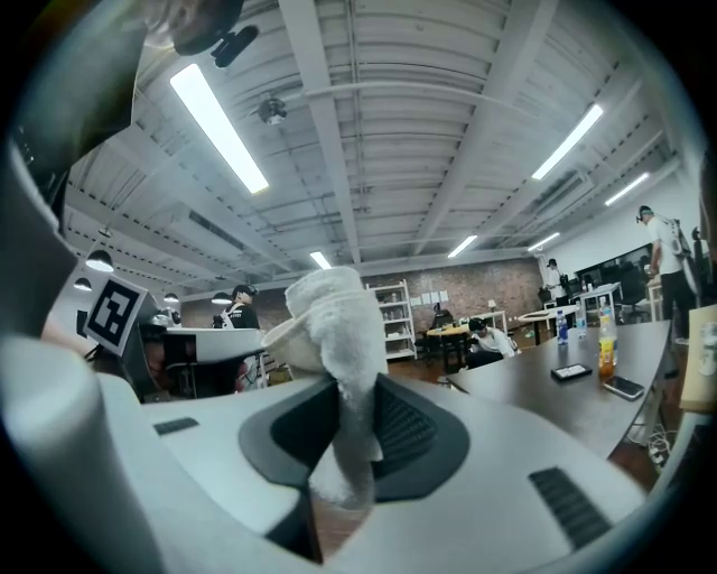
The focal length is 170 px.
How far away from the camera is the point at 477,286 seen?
176.80 inches

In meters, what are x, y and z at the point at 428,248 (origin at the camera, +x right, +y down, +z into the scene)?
(2.010, -1.077, 4.590)

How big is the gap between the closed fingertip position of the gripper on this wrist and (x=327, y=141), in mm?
1769

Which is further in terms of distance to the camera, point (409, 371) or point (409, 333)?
point (409, 333)

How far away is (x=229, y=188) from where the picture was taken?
1.800 m

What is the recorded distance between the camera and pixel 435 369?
111.72 inches

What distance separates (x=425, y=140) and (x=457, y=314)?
4.296 meters

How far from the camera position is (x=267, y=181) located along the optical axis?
51.61 inches

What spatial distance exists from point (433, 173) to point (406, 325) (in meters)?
3.469

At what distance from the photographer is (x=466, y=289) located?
177.39 inches

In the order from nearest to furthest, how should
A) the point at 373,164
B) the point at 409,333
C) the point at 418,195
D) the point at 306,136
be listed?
the point at 306,136
the point at 373,164
the point at 418,195
the point at 409,333

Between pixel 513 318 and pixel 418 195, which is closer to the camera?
pixel 418 195

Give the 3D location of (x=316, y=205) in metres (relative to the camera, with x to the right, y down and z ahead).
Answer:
(-0.673, -1.288, 2.531)

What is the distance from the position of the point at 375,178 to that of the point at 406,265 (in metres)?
3.009

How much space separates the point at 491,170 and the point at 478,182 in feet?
0.952

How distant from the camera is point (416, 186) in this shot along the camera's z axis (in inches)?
91.56

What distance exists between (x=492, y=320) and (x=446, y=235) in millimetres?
2873

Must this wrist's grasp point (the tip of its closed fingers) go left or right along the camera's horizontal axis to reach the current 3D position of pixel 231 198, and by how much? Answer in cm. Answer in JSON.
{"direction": "left", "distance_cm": 185.7}

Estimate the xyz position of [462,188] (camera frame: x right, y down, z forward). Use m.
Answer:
(1.461, -1.367, 1.976)

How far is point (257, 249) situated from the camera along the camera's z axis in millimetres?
3026

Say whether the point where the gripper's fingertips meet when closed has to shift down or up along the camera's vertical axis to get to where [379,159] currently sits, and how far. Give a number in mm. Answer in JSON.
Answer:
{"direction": "up", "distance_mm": 1615}

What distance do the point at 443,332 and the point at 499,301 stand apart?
343.6 cm

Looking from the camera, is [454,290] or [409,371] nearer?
[409,371]

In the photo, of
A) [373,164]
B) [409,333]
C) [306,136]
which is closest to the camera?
[306,136]

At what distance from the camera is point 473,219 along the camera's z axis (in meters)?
3.338

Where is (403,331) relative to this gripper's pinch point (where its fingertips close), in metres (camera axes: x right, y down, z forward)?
(1.175, 1.116, 4.082)

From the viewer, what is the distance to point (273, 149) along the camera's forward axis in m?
1.455
